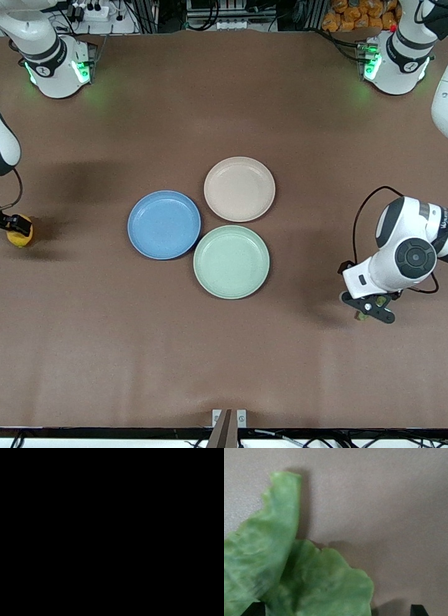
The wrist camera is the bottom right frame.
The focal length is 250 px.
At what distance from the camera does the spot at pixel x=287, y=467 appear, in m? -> 0.143 metres
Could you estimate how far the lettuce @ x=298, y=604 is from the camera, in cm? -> 15.8 centimetres
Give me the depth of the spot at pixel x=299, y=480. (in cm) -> 13.6 centimetres
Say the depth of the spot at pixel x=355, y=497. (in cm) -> 14.4 centimetres
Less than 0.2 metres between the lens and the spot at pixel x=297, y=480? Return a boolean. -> True
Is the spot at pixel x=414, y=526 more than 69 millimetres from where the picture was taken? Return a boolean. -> True
